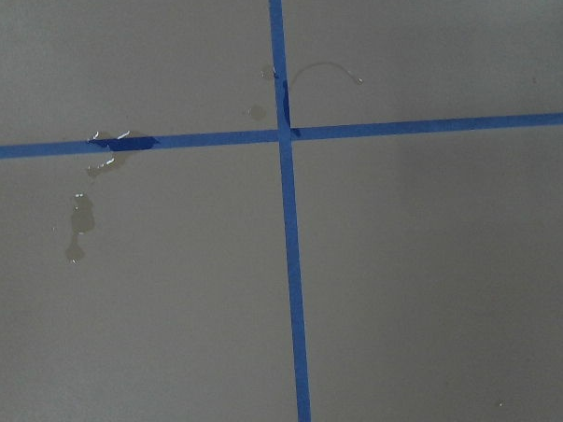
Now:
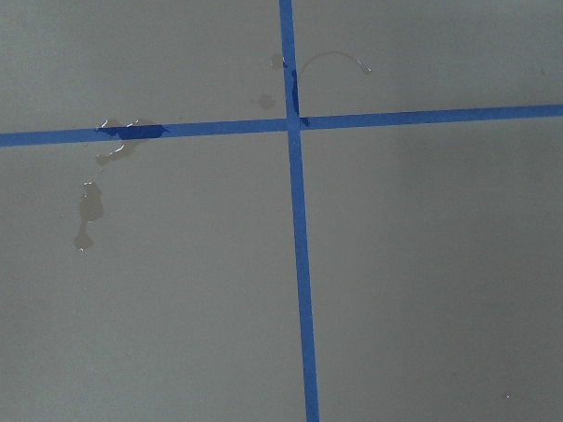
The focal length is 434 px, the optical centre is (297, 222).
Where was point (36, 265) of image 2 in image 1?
[29, 277]
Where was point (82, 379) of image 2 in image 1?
[75, 391]
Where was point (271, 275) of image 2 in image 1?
[263, 286]
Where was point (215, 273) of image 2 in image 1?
[207, 284]
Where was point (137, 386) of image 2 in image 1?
[130, 398]
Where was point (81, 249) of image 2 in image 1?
[73, 261]
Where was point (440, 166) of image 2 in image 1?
[431, 176]
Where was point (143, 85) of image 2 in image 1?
[134, 97]
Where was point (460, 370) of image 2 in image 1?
[453, 380]
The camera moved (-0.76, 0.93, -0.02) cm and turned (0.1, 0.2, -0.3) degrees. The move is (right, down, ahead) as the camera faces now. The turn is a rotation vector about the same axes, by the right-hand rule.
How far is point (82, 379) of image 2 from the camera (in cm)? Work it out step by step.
In image 1: (75, 391)
Lens distortion: small
With the camera's turn undone = (75, 391) rotated by (-0.1, -0.2, 0.3) degrees = (72, 391)
Parallax in y = 391 − 379 = 12 px
Pixels from centre = 391 − 222 = 169 px
Depth = (focal length × move down − pixels from centre × move ahead) ÷ parallax = (434 × 0.93 − 169 × (-0.02)) ÷ 12 = (403.62 − (-3.38)) ÷ 12 = 407 ÷ 12 = 33.9 cm
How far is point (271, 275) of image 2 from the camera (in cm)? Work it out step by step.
In image 1: (263, 286)
Lens distortion: small
With the camera's turn undone = (263, 286) rotated by (-0.1, -0.2, 0.3) degrees = (261, 287)
Parallax in y = 287 − 275 = 12 px
Pixels from centre = 287 − 222 = 65 px
Depth = (focal length × move down − pixels from centre × move ahead) ÷ parallax = (434 × 0.93 − 65 × (-0.02)) ÷ 12 = (403.62 − (-1.3)) ÷ 12 = 404.92 ÷ 12 = 33.7 cm
